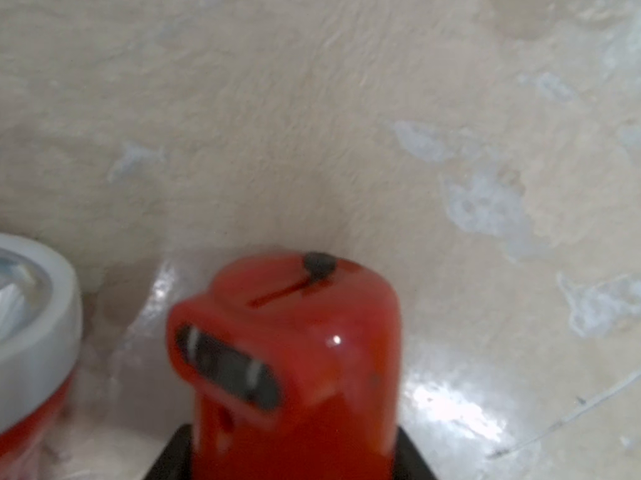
The camera is separated from the beige tabletop near <363, 75> by 8.2 cm.
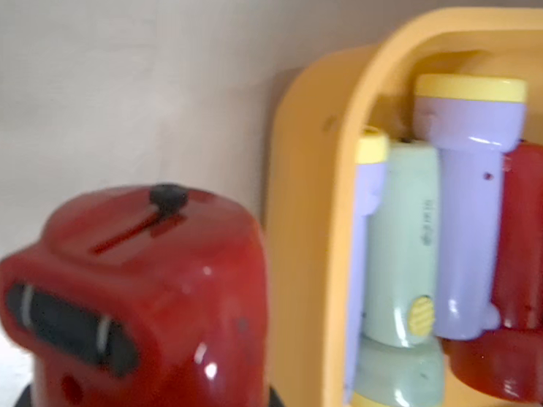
The camera is separated from the red flashlight near <144, 318> by 5.5 cm.
